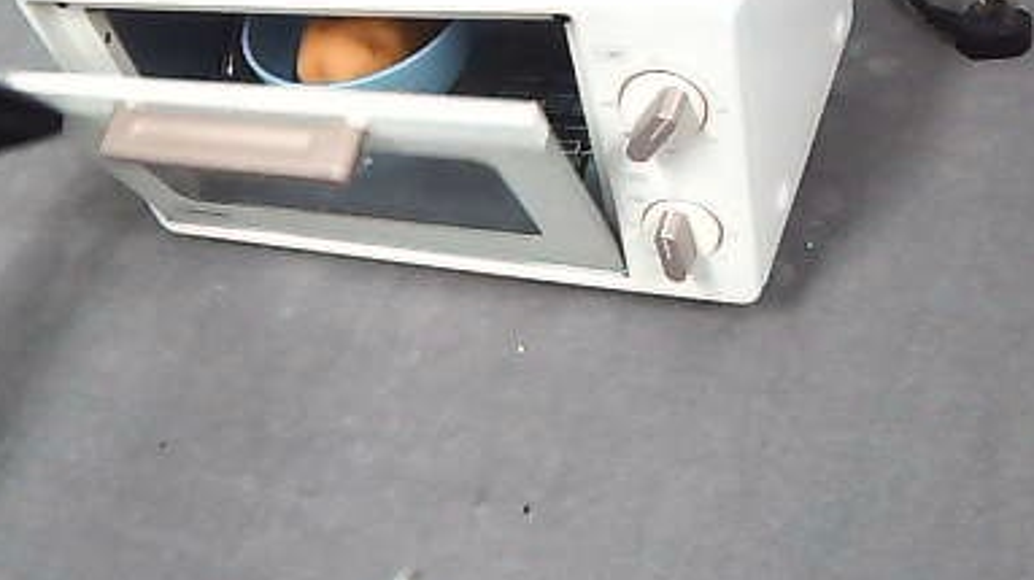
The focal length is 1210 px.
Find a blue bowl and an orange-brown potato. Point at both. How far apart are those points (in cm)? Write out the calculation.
Blue bowl: pixel (436, 63), depth ≈ 55.2 cm
Orange-brown potato: pixel (338, 44), depth ≈ 56.2 cm
Difference across the image ≈ 4.6 cm
Depth difference = 56.2 − 55.2 = 1.0 cm
Straight-line distance = √(difference across the image² + depth difference²) = √(4.6² + 1.0²) = 4.7 cm
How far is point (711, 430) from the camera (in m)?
0.58
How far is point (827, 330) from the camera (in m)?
0.60
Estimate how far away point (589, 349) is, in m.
0.63
